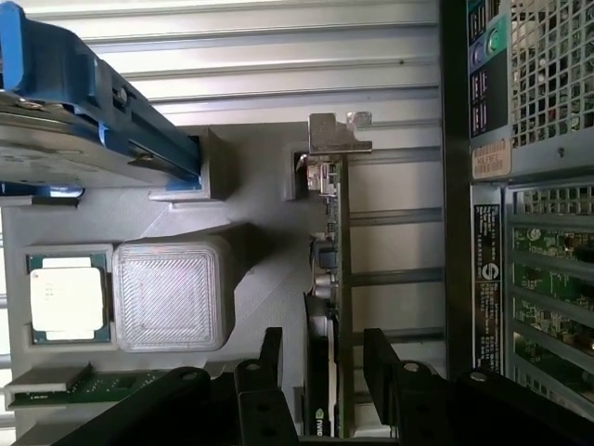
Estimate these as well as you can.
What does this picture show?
My gripper is above a gray fixture holding computer parts, including a processor and an upright graphics card, on a ridged metallic surface beside an open-sided computer case.

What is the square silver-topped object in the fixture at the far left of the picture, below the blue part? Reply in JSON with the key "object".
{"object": "computer processor (CPU)"}

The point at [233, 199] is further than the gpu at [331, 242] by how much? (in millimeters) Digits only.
65

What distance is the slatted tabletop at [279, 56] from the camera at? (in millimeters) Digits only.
230

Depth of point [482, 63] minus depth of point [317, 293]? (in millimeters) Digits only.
36

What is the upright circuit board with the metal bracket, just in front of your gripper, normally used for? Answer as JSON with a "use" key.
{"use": "processing graphics and sending video output to a display"}

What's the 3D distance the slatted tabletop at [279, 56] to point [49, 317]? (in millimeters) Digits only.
211

